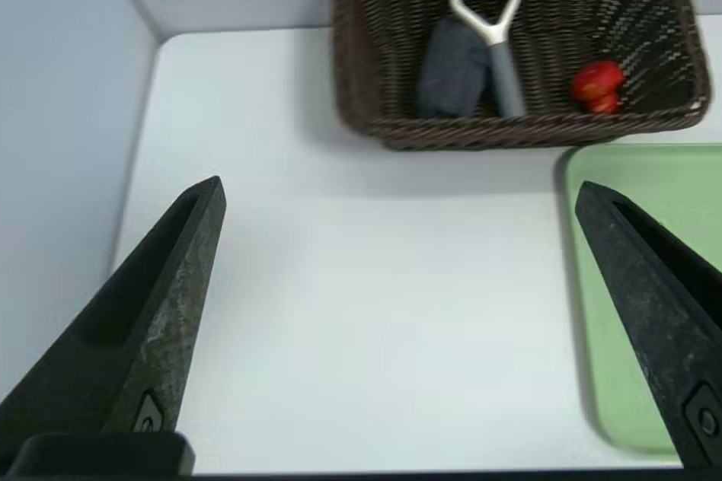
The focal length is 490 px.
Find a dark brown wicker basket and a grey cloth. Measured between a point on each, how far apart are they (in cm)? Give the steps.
Dark brown wicker basket: pixel (605, 10), depth ~ 48.0 cm
Grey cloth: pixel (456, 59), depth ~ 44.1 cm
Difference in the image plane ~ 16.7 cm
Depth difference = 48.0 - 44.1 = 3.9 cm
Distance = sqrt(difference in the image plane**2 + depth difference**2) = sqrt(16.7**2 + 3.9**2) = 17.1 cm
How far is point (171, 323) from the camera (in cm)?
8.6
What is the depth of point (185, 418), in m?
0.411
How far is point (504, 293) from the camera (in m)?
0.429
